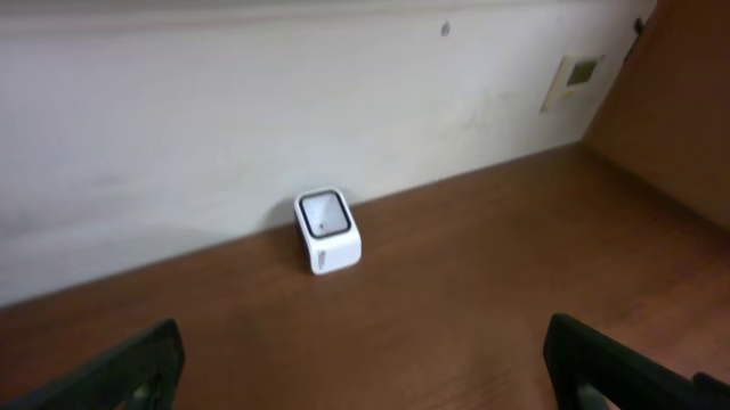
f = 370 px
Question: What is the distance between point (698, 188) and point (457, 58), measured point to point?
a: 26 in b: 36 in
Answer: a: 26 in

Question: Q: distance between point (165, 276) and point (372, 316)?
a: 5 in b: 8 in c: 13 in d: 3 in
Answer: c: 13 in

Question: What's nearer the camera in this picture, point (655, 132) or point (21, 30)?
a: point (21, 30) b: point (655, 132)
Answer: a: point (21, 30)

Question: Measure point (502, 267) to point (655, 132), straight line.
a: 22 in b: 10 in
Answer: a: 22 in

